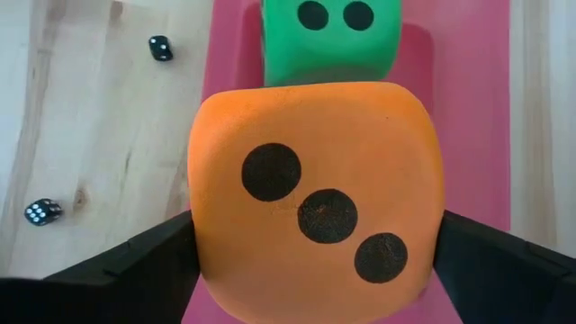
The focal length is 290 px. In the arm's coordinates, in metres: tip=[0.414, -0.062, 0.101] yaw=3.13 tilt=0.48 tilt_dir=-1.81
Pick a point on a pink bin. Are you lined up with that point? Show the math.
Pink bin: at (451, 67)
Where the gripper would land: (317, 215)
Offset right in the picture ≈ 0.139 m
Offset up in the picture ≈ 0.117 m
Picture right, in the arm's axes = (cos(yaw), sin(yaw)) = (cos(3.13), sin(3.13)) = (-1.000, 0.012)
Picture up, in the arm's axes = (-sin(yaw), cos(yaw)) = (-0.012, -1.000)
Move = offset right × picture right + offset up × picture up = 0.139 × (-1.000, 0.012) + 0.117 × (-0.012, -1.000) = (-0.140, -0.115) m
New position = tip + move = (0.414, -0.062) + (-0.140, -0.115) = (0.274, -0.177) m
Length of the move = √((-0.140)² + (-0.115)²) = 0.181 m
Lined up (within 0.02 m)? 0.181 ≥ 0.02, so no
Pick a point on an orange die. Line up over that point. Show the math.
Orange die: at (315, 162)
Where the gripper would land: (317, 215)
Offset right in the picture ≈ -0.006 m
Offset up in the picture ≈ 0.016 m
Picture right, in the arm's axes = (cos(yaw), sin(yaw)) = (cos(3.13), sin(3.13)) = (-1.000, 0.012)
Picture up, in the arm's axes = (-sin(yaw), cos(yaw)) = (-0.012, -1.000)
Move = offset right × picture right + offset up × picture up = -0.006 × (-1.000, 0.012) + 0.016 × (-0.012, -1.000) = (0.006, -0.016) m
New position = tip + move = (0.414, -0.062) + (0.006, -0.016) = (0.420, -0.078) m
Length of the move = √(0.006² + (-0.016)²) = 0.017 m
Lined up already (within 0.02 m)? 0.017 < 0.02, so yes
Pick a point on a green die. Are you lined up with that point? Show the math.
Green die: at (330, 41)
Where the gripper would land: (317, 215)
Offset right in the picture ≈ 0.016 m
Offset up in the picture ≈ 0.089 m
Picture right, in the arm's axes = (cos(yaw), sin(yaw)) = (cos(3.13), sin(3.13)) = (-1.000, 0.012)
Picture up, in the arm's axes = (-sin(yaw), cos(yaw)) = (-0.012, -1.000)
Move = offset right × picture right + offset up × picture up = 0.016 × (-1.000, 0.012) + 0.089 × (-0.012, -1.000) = (-0.017, -0.089) m
New position = tip + move = (0.414, -0.062) + (-0.017, -0.089) = (0.397, -0.151) m
Length of the move = √((-0.017)² + (-0.089)²) = 0.091 m
Lined up (within 0.02 m)? 0.091 ≥ 0.02, so no
